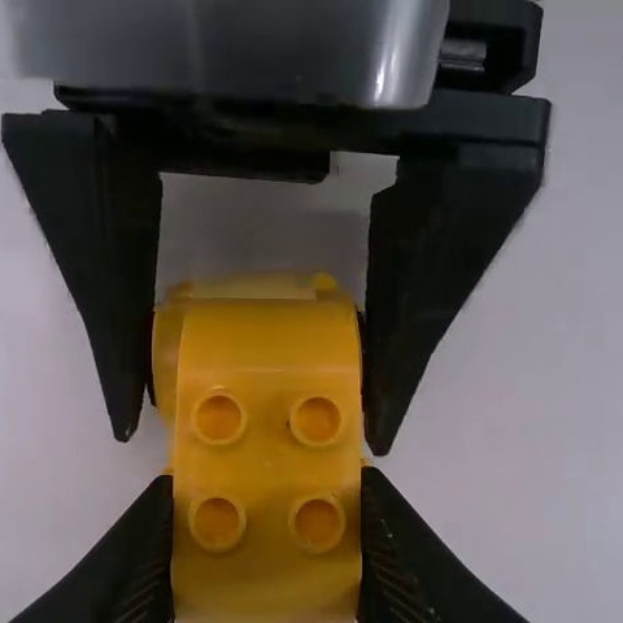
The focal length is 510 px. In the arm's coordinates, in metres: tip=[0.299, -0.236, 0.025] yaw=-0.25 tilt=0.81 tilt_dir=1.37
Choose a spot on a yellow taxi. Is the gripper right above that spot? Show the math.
Yellow taxi: pixel (268, 454)
Where the gripper would land: (268, 500)
Gap right in the image ≈ 0.000 m
Gap up in the image ≈ 0.007 m
Image right, in the arm's axes = (cos(yaw), sin(yaw)) = (cos(-0.25), sin(-0.25)) = (0.969, -0.247)
Image up, in the arm's axes = (-sin(yaw), cos(yaw)) = (0.247, 0.969)
Move = gap right · image right + gap up · image up = 0.000 · (0.969, -0.247) + 0.007 · (0.247, 0.969) = (0.002, 0.007) m
Target = tip + move = (0.299, -0.236) + (0.002, 0.007) = (0.301, -0.229) m
Length of the move = √(0.002² + 0.007²) = 0.007 m
Lined up (within 0.02 m)? 0.007 < 0.02, so yes
